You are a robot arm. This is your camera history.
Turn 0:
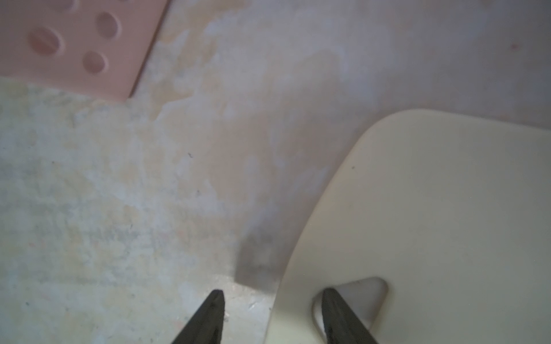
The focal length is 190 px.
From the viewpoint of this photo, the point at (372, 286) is 8.8 cm away.
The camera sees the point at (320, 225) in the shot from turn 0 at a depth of 8.7 cm.
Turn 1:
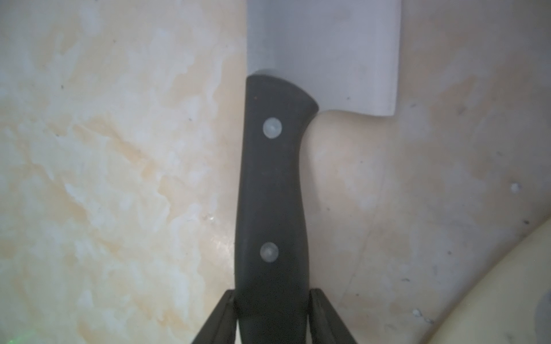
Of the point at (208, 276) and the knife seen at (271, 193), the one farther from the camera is the point at (208, 276).
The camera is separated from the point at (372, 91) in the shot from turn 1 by 8.4 cm.
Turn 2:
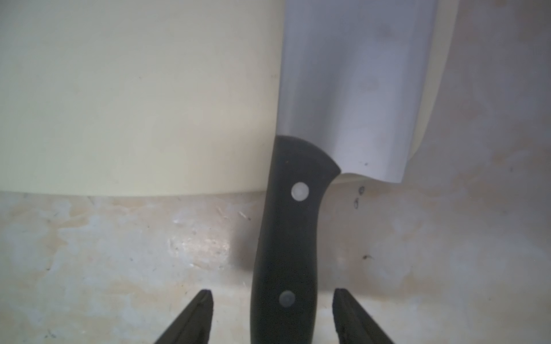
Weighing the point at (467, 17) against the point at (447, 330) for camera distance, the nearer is the point at (467, 17).
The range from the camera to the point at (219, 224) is 10.7 cm.
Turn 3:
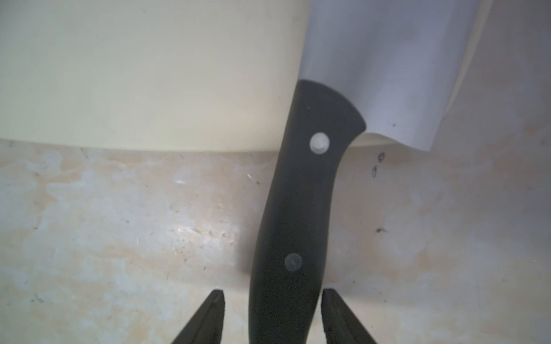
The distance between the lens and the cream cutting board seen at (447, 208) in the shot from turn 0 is 8.2 cm.
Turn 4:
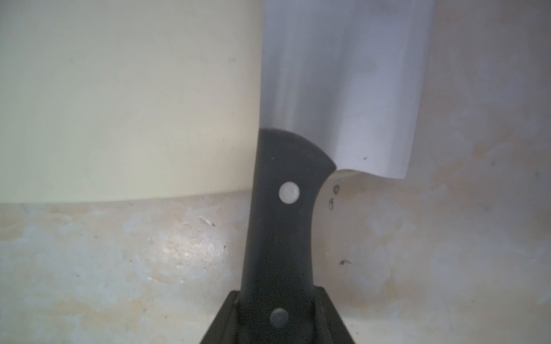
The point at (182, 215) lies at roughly 9.2 cm from the camera.
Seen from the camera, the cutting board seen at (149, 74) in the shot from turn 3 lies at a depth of 8.7 cm.
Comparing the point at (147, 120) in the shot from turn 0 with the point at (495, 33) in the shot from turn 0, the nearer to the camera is the point at (495, 33) in the shot from turn 0.
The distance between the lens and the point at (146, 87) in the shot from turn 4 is 8.0 cm.
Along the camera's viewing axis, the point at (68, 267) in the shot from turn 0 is 12.9 cm out.
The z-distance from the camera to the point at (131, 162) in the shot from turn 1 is 10.8 cm.
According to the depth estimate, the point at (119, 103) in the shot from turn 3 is 9.1 cm from the camera.
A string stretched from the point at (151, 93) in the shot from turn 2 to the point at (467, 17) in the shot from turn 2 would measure 14.6 cm.
